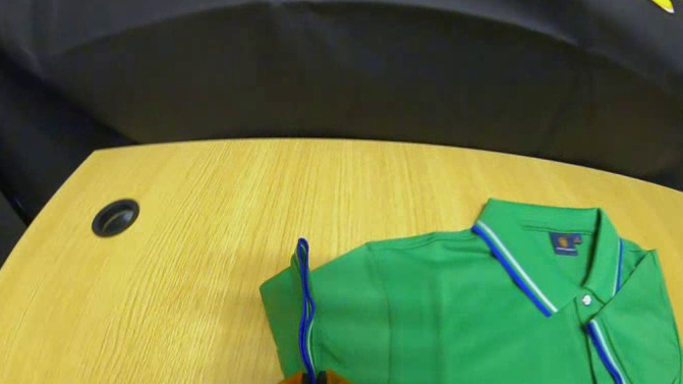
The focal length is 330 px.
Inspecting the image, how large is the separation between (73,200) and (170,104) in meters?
0.168

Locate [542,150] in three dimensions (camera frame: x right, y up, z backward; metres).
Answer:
(0.251, 0.070, -0.353)

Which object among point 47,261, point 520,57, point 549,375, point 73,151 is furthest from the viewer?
point 73,151

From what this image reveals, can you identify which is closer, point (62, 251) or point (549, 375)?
point (549, 375)

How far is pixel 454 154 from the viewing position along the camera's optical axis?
0.354m

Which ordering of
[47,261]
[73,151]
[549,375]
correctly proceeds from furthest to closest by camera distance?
[73,151], [47,261], [549,375]

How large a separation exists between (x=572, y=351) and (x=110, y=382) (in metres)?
0.322

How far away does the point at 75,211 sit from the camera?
26.6 centimetres

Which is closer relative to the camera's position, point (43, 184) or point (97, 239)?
point (97, 239)

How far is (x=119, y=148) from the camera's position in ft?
1.188

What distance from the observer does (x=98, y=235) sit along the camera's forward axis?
0.240m

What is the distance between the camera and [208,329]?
18.0cm

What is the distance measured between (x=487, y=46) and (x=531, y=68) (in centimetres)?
5.8

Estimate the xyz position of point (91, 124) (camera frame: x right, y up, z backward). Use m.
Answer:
(-0.324, 0.120, -0.332)

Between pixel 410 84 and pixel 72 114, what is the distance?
419 mm

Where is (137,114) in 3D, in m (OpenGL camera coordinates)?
(-0.241, 0.118, -0.331)

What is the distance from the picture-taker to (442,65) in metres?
0.295

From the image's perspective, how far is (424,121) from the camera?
1.131ft

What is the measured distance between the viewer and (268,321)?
0.617 feet

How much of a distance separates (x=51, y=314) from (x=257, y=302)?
0.185m

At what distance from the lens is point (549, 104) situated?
0.307 m

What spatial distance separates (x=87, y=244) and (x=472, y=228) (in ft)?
1.138
